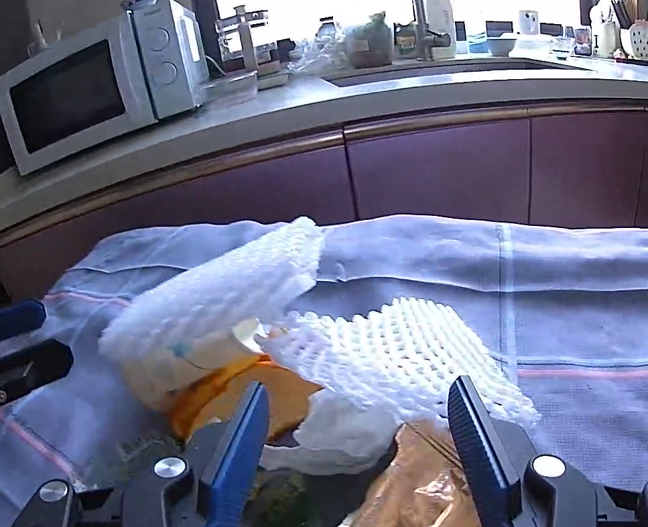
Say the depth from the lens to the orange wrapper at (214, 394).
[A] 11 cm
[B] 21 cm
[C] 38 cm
[B] 21 cm
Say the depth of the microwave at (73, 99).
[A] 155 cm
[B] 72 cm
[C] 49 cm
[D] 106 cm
[B] 72 cm
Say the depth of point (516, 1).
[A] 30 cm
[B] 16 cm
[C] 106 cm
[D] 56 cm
[C] 106 cm
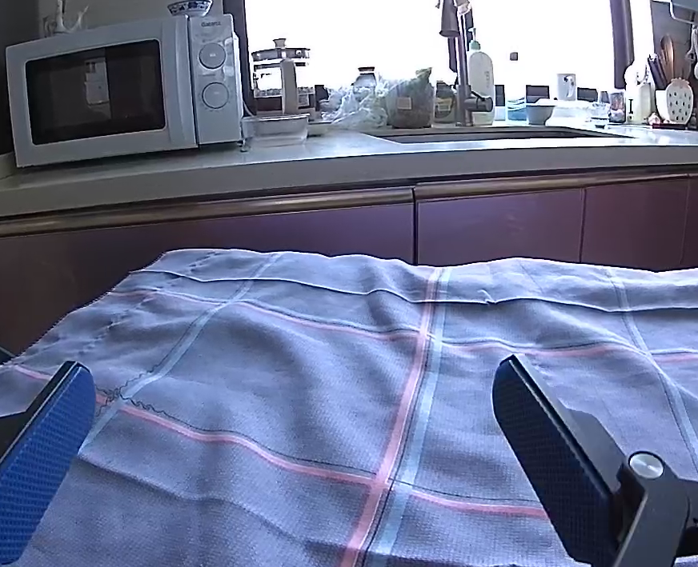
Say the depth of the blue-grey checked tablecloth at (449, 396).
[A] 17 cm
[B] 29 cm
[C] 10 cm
[B] 29 cm
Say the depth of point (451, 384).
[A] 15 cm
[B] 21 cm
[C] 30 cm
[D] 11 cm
[C] 30 cm
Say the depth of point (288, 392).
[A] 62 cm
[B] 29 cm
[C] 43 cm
[B] 29 cm
